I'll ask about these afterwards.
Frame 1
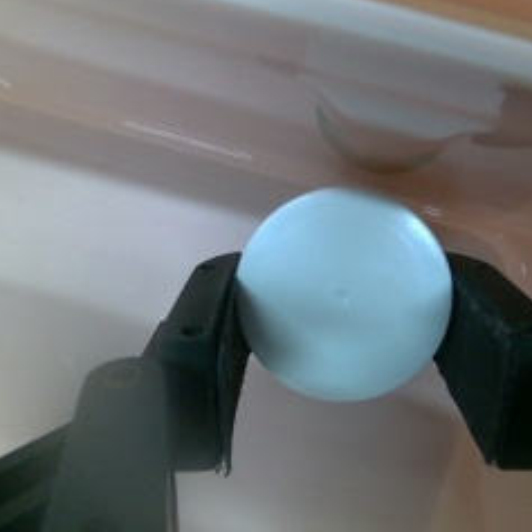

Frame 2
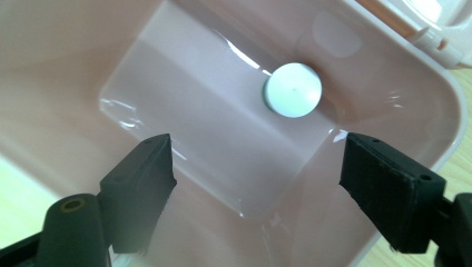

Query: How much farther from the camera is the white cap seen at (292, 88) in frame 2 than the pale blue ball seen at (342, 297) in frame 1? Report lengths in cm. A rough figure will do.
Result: 9
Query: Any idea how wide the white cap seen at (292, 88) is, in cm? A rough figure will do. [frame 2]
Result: 4
